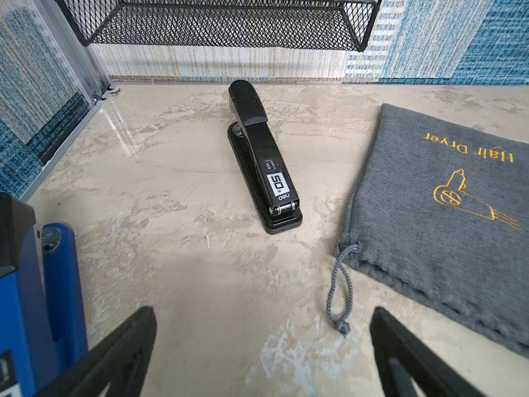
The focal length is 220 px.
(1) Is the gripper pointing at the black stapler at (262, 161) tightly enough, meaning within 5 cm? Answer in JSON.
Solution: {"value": true}
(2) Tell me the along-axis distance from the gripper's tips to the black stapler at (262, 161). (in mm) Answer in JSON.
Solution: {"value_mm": 120}
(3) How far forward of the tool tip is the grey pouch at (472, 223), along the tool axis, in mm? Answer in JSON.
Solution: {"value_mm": 105}
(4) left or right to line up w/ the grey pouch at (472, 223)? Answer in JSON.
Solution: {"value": "right"}
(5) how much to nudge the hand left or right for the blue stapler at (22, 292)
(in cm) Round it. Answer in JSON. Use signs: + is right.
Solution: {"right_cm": -14}
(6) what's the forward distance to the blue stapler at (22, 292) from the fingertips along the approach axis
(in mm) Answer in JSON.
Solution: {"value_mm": 27}
